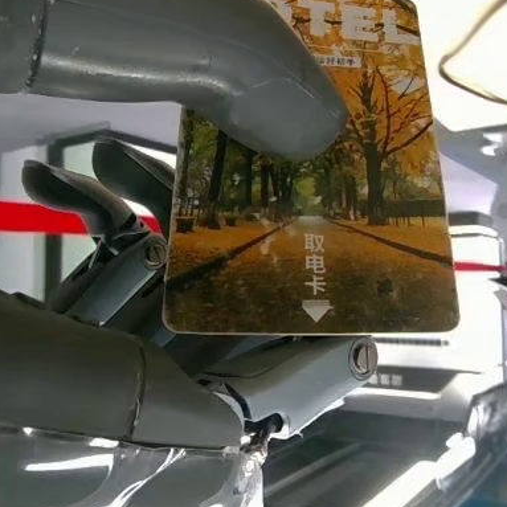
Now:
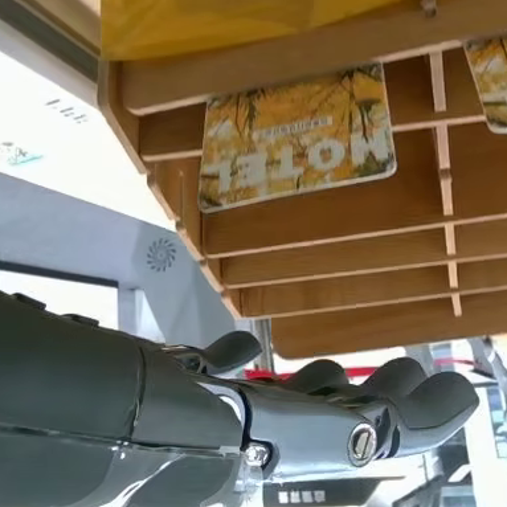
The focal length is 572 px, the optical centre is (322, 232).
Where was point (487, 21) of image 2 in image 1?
out of view
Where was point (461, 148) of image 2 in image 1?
out of view
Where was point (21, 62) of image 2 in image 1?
out of view
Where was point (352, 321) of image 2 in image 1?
out of view
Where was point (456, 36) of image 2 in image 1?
out of view
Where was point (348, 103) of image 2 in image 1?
out of view
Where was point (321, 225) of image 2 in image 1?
out of view
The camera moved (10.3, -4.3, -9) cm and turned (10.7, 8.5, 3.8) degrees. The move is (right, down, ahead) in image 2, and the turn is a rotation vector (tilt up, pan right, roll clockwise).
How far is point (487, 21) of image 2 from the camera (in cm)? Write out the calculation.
In image 1: out of view, so can't triangulate
Depth by eye ≈ 16.0 cm
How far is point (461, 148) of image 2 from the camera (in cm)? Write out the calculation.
In image 1: out of view, so can't triangulate
Depth by eye ≈ 23.3 cm
